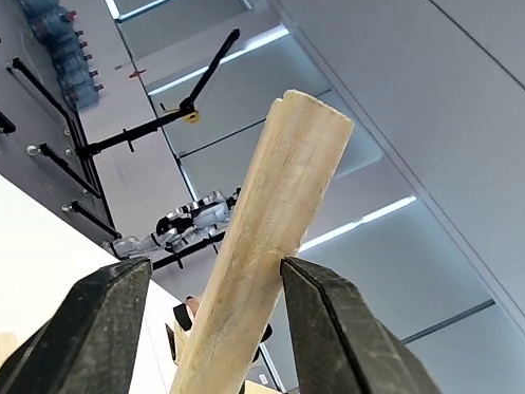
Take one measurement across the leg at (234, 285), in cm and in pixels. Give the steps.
Physical size: about 2.3 cm
Edges: (211, 275), (275, 302)
Size in pixels = sqrt((275 - 211)^2 + (302 - 275)^2) = 69 px
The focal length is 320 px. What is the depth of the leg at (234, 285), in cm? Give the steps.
Distance = focal length * physical size / size in pixels = 320 * 2.3 / 69 = 10.7 cm
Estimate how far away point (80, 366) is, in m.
0.058
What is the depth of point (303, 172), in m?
0.101
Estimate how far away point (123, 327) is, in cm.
7.9
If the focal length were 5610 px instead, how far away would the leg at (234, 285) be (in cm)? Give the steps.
Distance = focal length * physical size / size in pixels = 5610 * 2.3 / 69 = 187.0 cm
